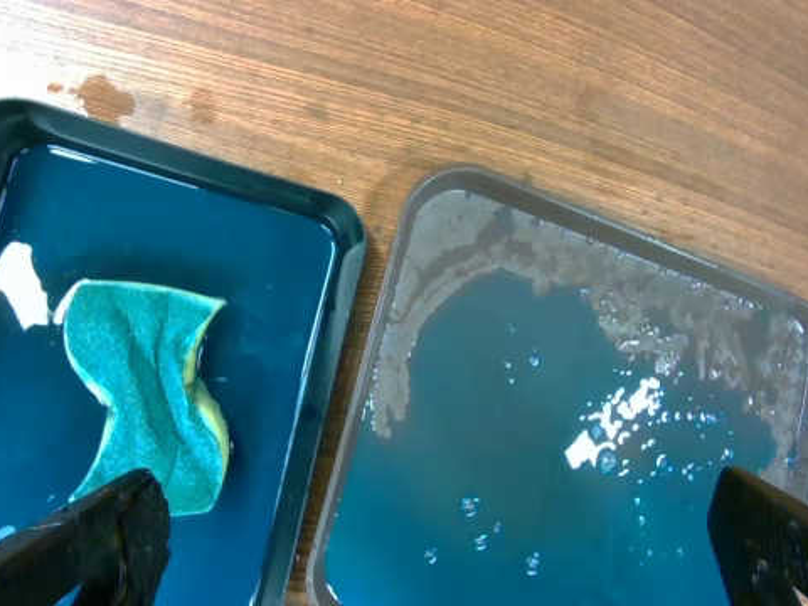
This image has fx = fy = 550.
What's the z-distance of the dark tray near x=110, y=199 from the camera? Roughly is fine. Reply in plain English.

Close to 28 cm.

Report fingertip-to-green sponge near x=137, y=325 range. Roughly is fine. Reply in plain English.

Looks like 22 cm.

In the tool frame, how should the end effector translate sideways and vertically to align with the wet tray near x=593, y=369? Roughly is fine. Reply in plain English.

Move 11 cm to the right and 14 cm down.

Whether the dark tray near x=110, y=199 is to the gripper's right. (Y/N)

N.

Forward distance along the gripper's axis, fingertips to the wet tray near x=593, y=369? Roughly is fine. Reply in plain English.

26 cm ahead.

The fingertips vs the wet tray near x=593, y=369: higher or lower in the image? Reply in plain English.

The fingertips are lower in the image.

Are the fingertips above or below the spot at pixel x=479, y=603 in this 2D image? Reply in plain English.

In the 2D image, the fingertips are above the spot at pixel x=479, y=603.

